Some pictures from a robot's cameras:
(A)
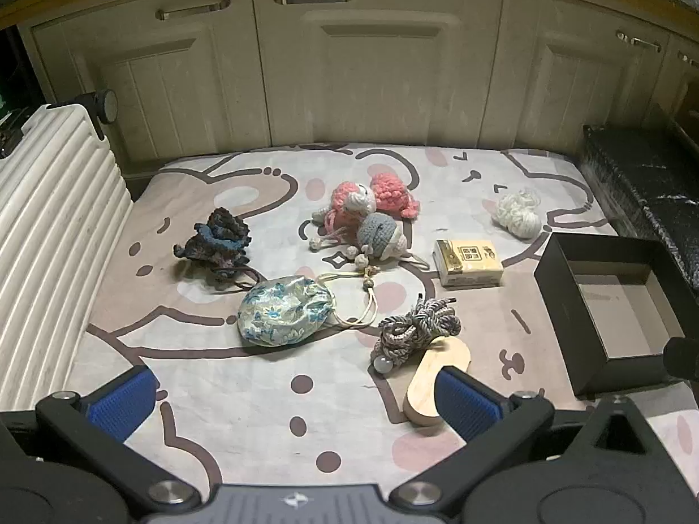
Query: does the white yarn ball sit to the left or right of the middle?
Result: Right
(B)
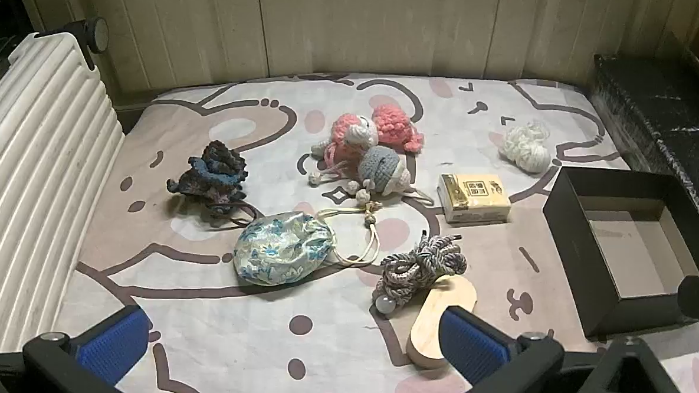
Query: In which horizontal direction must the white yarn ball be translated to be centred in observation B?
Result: Left
